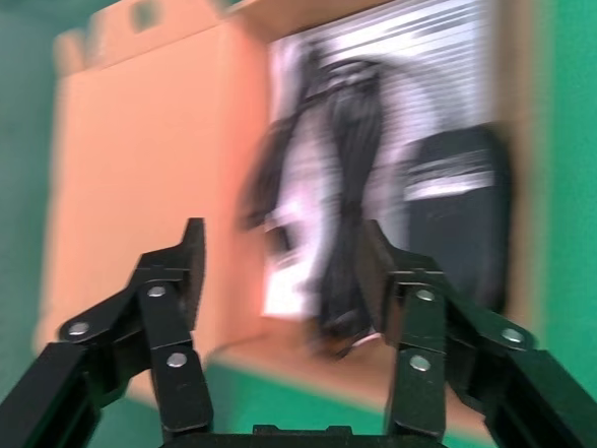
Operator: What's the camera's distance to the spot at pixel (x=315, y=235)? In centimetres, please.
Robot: about 29.5 centimetres
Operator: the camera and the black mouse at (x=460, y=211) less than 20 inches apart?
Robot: yes
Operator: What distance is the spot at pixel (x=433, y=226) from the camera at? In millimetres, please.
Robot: about 241 millimetres
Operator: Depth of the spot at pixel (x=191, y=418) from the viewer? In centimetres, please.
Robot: about 7.8 centimetres
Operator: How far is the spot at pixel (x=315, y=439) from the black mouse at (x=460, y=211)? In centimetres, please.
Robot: about 18.3 centimetres
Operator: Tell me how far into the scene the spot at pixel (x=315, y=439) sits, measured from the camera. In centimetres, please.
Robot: about 7.3 centimetres
